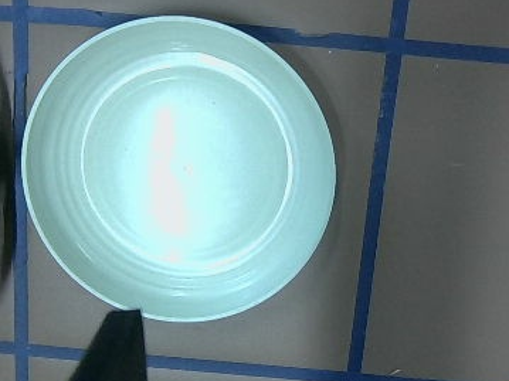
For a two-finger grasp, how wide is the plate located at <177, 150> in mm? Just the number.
195
